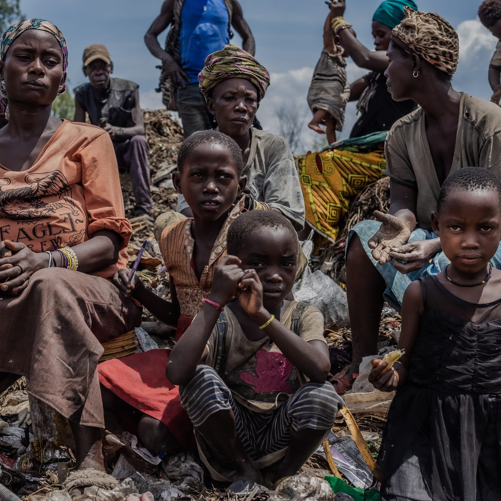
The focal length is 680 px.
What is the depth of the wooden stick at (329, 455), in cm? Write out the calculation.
Opposite edges: (324, 437), (340, 478)
Actual size ≈ 19.0 cm
Size in the image = √((340 − 324)² + (478 − 437)²) = 44 px
Depth = focal length × actual size / size in the image = 680 × 19.0 / 44 = 293.6 cm
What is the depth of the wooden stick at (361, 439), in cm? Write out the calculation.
Opposite edges: (342, 407), (380, 482)
Actual size ≈ 36.0 cm
Size in the image = √((380 − 342)² + (482 − 407)²) = 84 px
Depth = focal length × actual size / size in the image = 680 × 36.0 / 84 = 291.4 cm
